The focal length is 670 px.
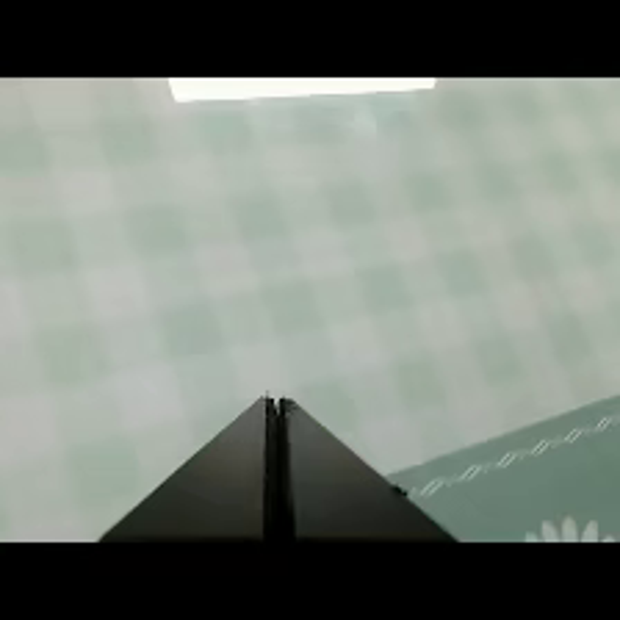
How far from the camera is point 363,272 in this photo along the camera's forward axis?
1.656 feet

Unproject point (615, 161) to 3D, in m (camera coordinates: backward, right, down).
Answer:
(-0.640, 0.315, -0.153)

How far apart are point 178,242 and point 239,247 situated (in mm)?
44

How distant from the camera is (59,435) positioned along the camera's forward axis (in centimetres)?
39.5

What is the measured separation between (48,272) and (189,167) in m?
0.127

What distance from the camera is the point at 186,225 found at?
466mm

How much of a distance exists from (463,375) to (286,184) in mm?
199

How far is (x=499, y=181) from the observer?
0.579m

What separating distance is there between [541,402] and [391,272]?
0.159 metres

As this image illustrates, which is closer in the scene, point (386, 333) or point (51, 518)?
point (51, 518)

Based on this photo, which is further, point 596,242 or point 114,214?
point 596,242

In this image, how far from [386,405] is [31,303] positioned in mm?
249

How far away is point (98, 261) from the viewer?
17.16 inches

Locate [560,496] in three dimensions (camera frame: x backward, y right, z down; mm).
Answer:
(-506, 207, 134)

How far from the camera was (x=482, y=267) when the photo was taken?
0.549 metres

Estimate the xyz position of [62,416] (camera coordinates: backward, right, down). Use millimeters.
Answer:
(-399, -136, 58)

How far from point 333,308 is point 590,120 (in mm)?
355

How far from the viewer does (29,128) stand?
0.443 m

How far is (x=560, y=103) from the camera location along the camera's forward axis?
633 millimetres

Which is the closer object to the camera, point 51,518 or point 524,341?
point 51,518

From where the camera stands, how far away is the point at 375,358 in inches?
19.15
